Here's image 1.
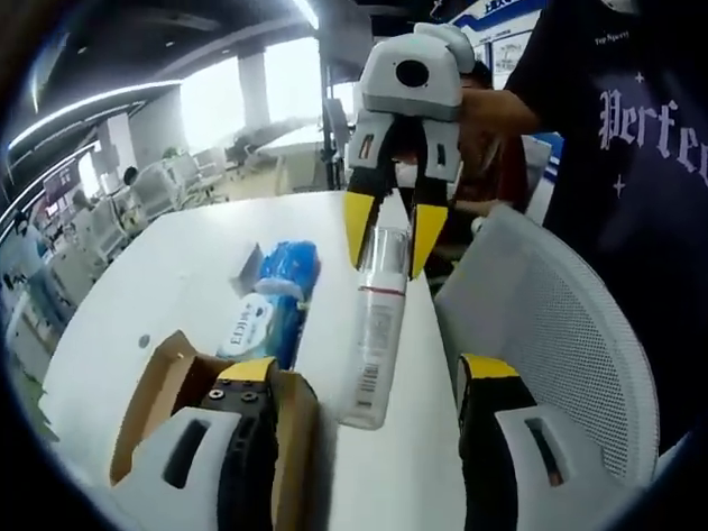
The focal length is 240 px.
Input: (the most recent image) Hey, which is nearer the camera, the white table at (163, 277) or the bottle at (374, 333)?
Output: the bottle
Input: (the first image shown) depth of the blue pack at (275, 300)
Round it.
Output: about 35 centimetres
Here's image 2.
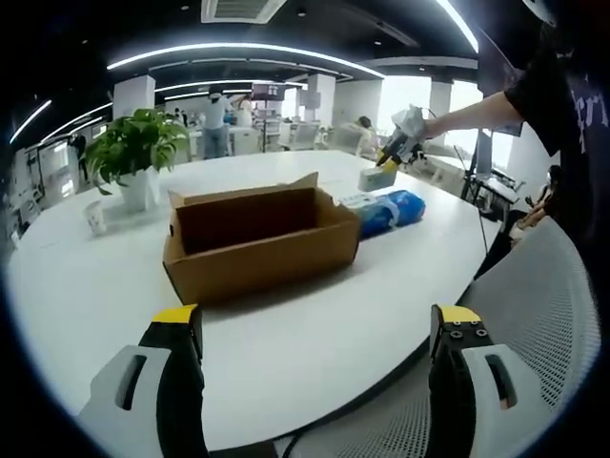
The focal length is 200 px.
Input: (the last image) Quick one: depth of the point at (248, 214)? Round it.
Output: about 37 centimetres
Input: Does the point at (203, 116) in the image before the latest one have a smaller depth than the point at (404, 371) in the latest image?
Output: no
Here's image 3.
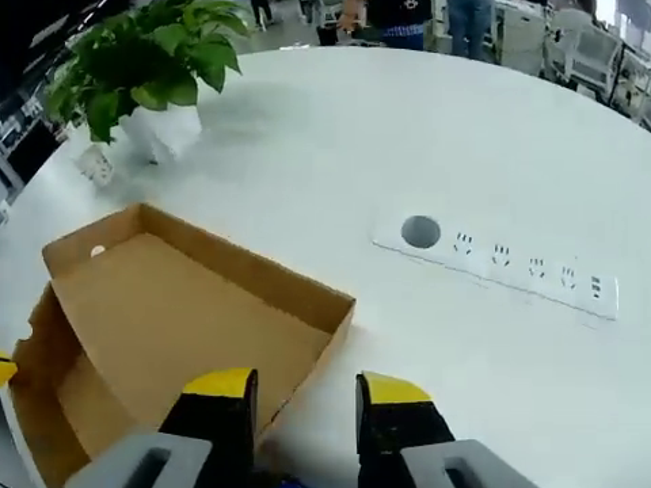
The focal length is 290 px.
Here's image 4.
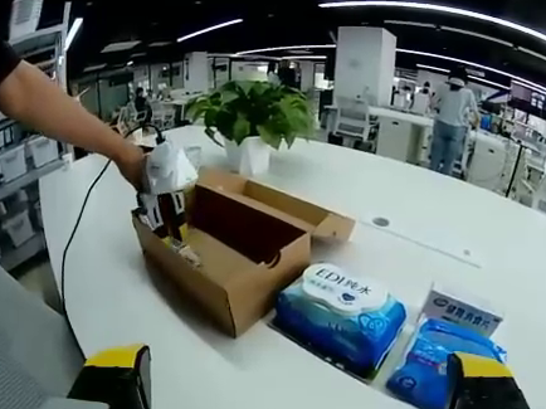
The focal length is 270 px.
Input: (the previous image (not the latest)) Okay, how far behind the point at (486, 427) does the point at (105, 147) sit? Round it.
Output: about 45 centimetres
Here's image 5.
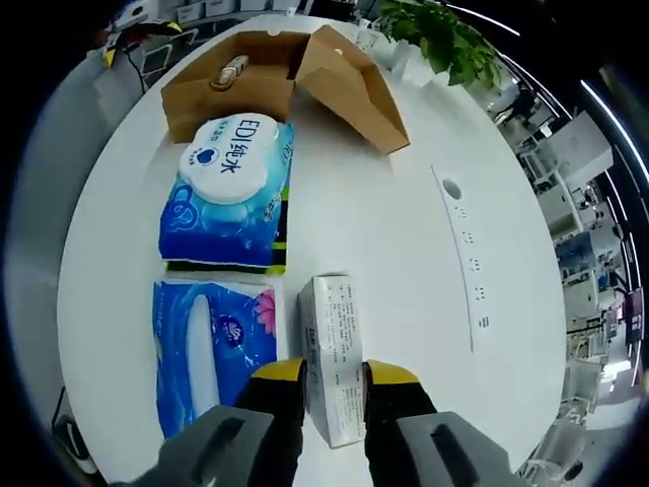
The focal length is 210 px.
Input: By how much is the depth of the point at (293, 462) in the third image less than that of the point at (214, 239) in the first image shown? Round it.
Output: 48 centimetres
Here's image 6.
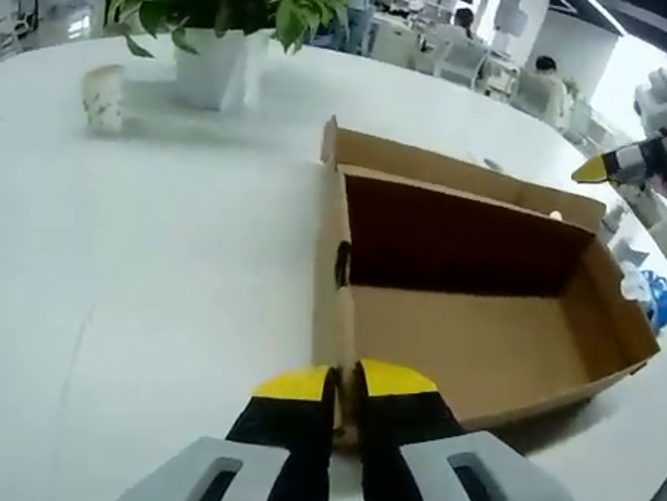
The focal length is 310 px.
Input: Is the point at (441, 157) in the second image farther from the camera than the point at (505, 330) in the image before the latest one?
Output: yes
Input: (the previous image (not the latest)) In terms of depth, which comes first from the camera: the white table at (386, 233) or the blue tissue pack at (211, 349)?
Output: the blue tissue pack
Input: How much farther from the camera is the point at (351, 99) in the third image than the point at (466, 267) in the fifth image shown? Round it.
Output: 21 centimetres
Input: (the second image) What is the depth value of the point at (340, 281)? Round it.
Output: about 31 centimetres
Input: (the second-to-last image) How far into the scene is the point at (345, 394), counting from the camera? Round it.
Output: about 11 centimetres
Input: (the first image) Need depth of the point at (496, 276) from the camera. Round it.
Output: about 29 centimetres
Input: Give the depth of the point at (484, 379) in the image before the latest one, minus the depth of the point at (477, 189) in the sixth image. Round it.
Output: -16 centimetres
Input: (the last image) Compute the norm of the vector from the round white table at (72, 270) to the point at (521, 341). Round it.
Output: about 40 centimetres
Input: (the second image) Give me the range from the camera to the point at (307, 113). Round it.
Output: about 372 centimetres
